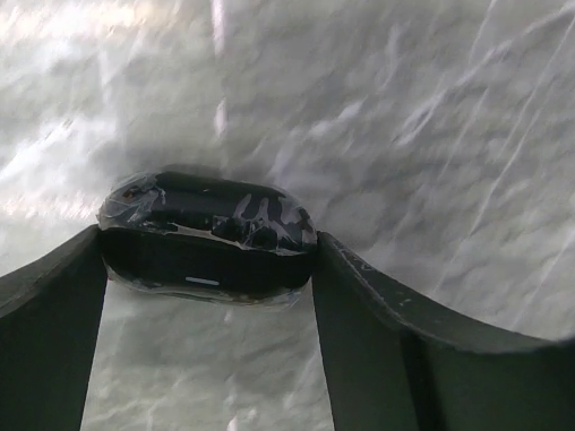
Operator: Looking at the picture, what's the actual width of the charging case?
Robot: Roughly 3.6 centimeters.
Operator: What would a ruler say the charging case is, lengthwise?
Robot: Roughly 6.3 centimeters.
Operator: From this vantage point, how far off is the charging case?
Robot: Roughly 12.3 centimeters.
